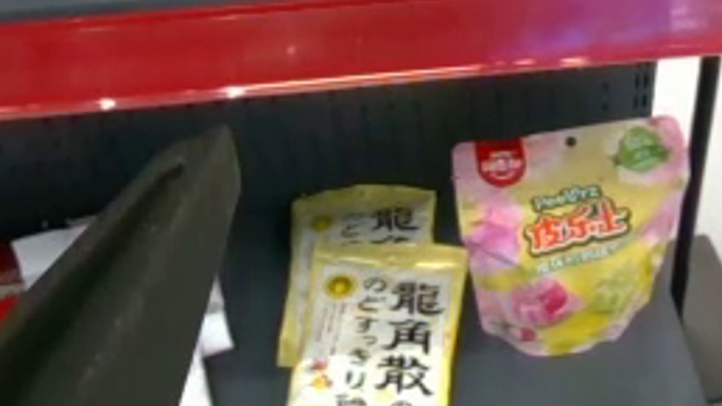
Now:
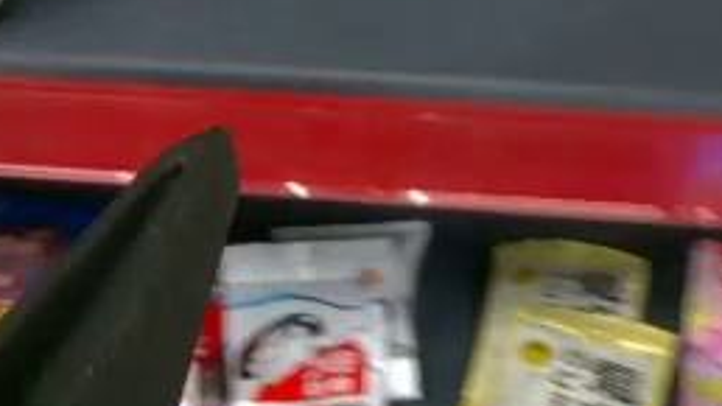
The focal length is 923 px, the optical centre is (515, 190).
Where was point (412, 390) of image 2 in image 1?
[224, 341]
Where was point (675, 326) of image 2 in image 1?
[466, 241]
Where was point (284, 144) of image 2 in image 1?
[12, 68]
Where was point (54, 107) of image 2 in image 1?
out of view
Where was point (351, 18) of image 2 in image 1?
out of view
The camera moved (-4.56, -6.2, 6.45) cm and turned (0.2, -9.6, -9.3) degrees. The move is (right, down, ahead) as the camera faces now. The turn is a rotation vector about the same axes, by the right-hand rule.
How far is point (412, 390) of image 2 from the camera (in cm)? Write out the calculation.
In image 1: (224, 341)
Lens distortion: small
Corrected for the turn = (224, 341) rotated by (-0.2, 9.6, 9.3) degrees = (366, 303)
Shift in y = 303 - 390 = -87 px
Pixels from centre = 303 - 190 = 113 px
Depth = (focal length × move down - pixels from centre × move ahead) / shift = (923 × (-6.2) - 113 × 6.45) / (-87) = (-5722.6 - 728.85) / (-87) = -6451.45 / (-87) = 74.2 cm
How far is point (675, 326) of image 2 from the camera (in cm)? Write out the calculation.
In image 1: (466, 241)
Lens distortion: small
Corrected for the turn = (466, 241) rotated by (-0.2, 9.6, 9.3) degrees = (613, 248)
Shift in y = 248 - 326 = -78 px
Pixels from centre = 248 - 190 = 58 px
Depth = (focal length × move down - pixels from centre × move ahead) / shift = (923 × (-6.2) - 58 × 6.45) / (-78) = (-5722.6 - 374.1) / (-78) = -6096.7 / (-78) = 78.2 cm
